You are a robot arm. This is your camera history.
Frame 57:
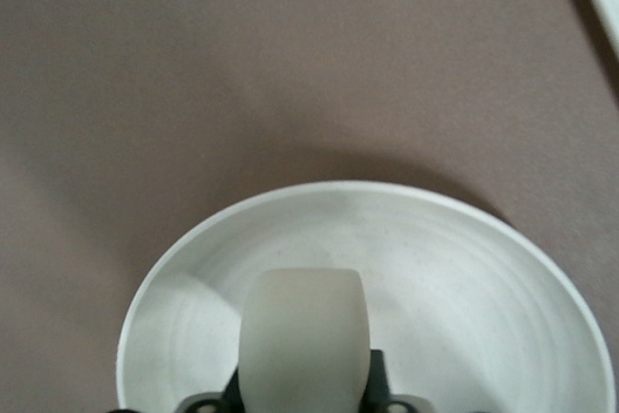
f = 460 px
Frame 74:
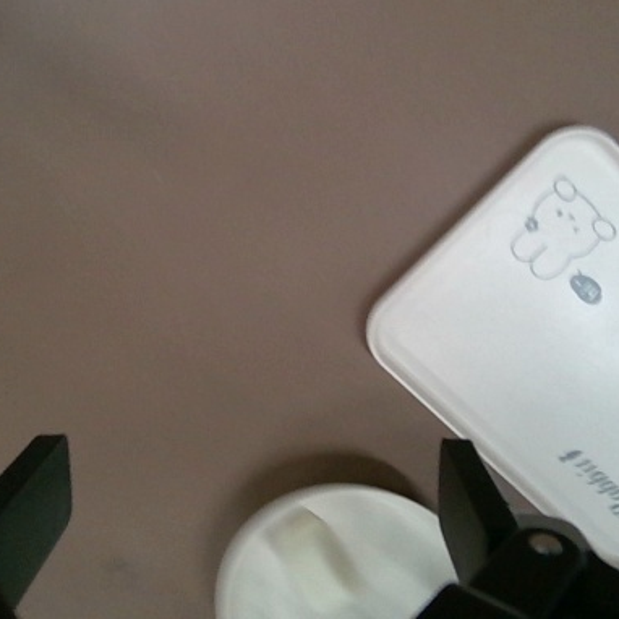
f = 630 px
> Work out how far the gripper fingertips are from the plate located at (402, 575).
It's 40.0 cm.
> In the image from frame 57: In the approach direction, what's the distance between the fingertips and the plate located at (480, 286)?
1.6 cm ahead.
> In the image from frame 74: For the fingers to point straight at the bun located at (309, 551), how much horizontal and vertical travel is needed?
Shift it 2.2 cm right and 21.2 cm down.
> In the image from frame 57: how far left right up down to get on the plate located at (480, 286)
The offset is 6.4 cm right and 3.5 cm up.
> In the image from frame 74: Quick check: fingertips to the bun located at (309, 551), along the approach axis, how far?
Approx. 30.7 cm.
